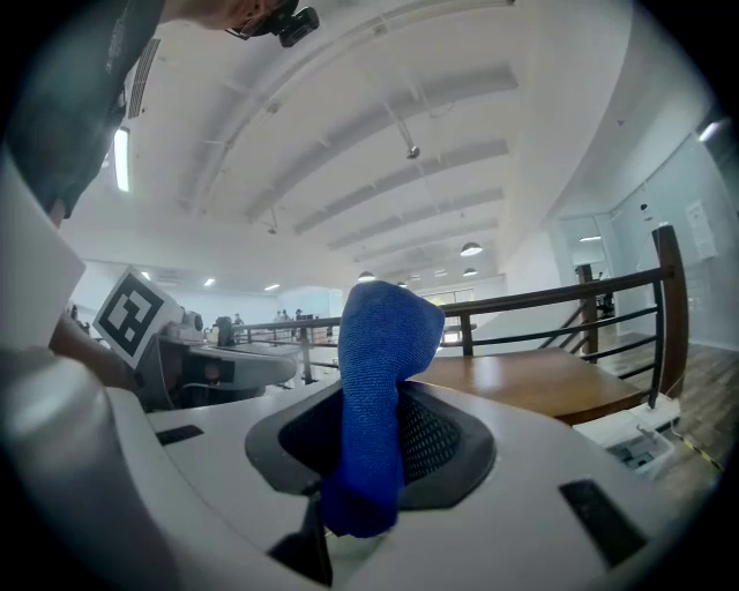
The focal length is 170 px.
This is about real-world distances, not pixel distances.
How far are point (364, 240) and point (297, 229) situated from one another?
1893 millimetres

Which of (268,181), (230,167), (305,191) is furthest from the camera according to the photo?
(305,191)

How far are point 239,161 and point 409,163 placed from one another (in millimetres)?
2901

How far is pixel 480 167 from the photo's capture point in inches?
102.61

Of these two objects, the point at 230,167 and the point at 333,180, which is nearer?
the point at 230,167

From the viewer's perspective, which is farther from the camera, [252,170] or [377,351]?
[252,170]

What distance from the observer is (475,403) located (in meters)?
0.067

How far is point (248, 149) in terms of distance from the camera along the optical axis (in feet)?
6.068

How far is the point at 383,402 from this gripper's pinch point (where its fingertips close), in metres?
0.026

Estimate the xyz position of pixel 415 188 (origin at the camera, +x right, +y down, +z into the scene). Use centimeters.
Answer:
(87.5, -222.0, 327.9)

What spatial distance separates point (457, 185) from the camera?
10.349 ft

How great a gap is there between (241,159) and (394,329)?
11.665ft

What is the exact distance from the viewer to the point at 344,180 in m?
3.034

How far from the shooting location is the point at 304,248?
15.852 feet

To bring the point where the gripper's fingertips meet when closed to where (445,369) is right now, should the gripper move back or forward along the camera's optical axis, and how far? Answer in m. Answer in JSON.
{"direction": "forward", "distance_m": 0.588}

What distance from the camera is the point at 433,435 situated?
0.065m

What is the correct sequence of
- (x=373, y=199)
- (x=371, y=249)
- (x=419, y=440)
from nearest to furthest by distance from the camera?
(x=419, y=440) < (x=373, y=199) < (x=371, y=249)

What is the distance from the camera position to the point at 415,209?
4026 mm

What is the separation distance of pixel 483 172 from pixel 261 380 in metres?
4.256

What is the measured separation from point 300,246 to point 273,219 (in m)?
1.218

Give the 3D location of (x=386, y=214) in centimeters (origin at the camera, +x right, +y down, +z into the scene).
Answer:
(33.0, -203.2, 415.6)

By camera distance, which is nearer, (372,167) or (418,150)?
(418,150)

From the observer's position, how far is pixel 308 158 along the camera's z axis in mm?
2349

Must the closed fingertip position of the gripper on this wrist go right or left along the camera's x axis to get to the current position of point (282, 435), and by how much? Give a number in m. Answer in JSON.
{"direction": "left", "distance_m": 0.027}

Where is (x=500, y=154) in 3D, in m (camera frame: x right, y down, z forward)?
(2.244, -2.489, 2.172)

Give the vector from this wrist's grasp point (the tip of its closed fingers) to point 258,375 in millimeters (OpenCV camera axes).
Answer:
(-101, 23, 33)

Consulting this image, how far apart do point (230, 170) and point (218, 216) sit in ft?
4.304
